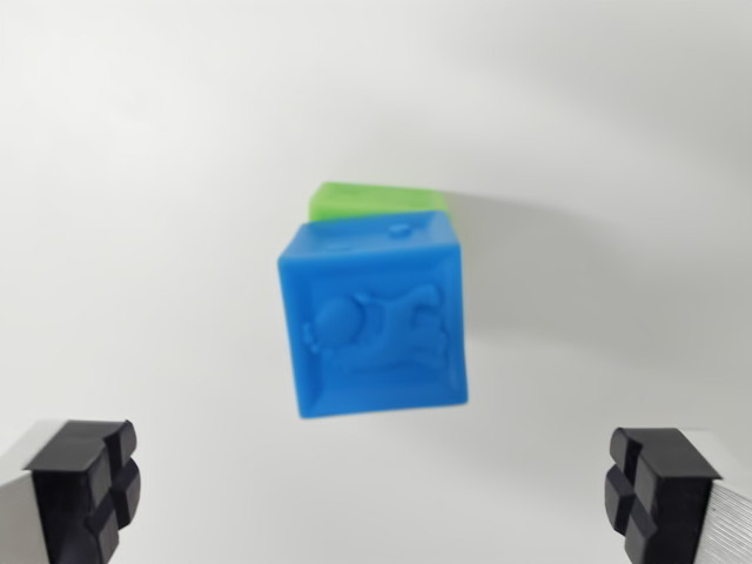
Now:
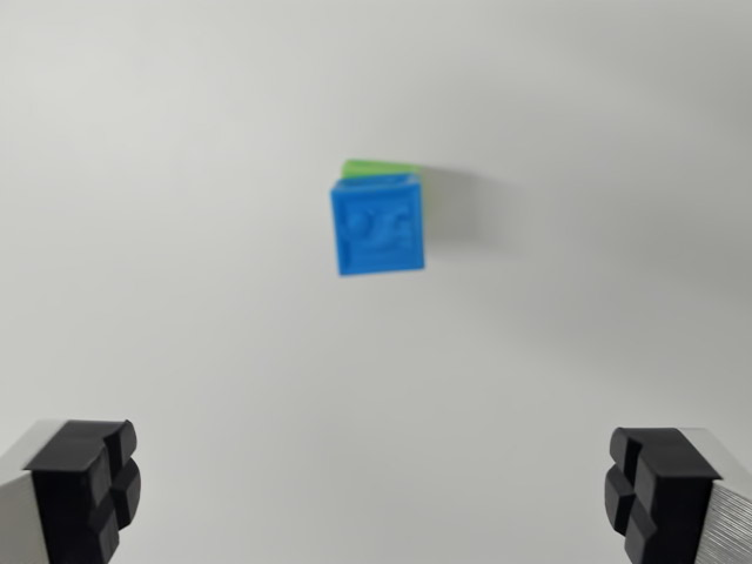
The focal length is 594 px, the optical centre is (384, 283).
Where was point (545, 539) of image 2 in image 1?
out of view
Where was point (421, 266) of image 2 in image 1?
[462, 399]
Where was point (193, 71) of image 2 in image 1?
[57, 35]
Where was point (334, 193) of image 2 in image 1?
[286, 264]
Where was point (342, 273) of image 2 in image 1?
[306, 415]
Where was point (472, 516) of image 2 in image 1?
out of view
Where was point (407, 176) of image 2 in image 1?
[430, 219]
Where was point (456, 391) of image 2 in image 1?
[502, 541]
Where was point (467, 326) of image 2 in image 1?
[520, 443]
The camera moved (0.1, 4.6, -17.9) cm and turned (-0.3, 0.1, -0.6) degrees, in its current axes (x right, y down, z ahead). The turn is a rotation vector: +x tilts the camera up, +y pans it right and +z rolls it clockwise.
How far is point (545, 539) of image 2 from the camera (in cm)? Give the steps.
Match in image 1: out of view, so can't triangulate
Estimated depth ≈ 53.8 cm
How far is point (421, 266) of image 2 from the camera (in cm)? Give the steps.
Match in image 1: (462, 399)
Lens distortion: small
With the camera's turn undone = (462, 399) rotated by (0.3, -0.1, 0.6) degrees = (460, 397)
Disparity in y = 397 - 266 = 131 px
Pixels from centre = 397 - 283 = 114 px
Depth = (focal length · move down - pixels from centre · move ahead) / disparity = (594 · 4.6 - 114 · (-17.9)) / 131 = (2732.4 - (-2040.6)) / 131 = 4773 / 131 = 36.4 cm
